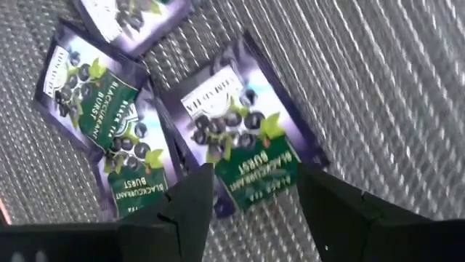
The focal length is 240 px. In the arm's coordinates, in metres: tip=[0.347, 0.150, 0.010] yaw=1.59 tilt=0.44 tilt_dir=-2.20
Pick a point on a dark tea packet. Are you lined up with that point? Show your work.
Dark tea packet: pixel (243, 148)
Where the gripper would land: (268, 163)
Gap right in the picture ≈ -0.013 m
Gap up in the picture ≈ 0.007 m
Picture right, in the arm's axes = (cos(yaw), sin(yaw)) = (cos(1.59), sin(1.59)) = (-0.019, 1.000)
Picture up, in the arm's axes = (-sin(yaw), cos(yaw)) = (-1.000, -0.019)
Move = gap right × picture right + gap up × picture up = -0.013 × (-0.019, 1.000) + 0.007 × (-1.000, -0.019) = (-0.007, -0.013) m
Goal = tip + move = (0.347, 0.150) + (-0.007, -0.013) = (0.340, 0.137) m
Length of the move = √((-0.007)² + (-0.013)²) = 0.015 m
Lined up (within 0.02 m)? 0.015 < 0.02, so yes
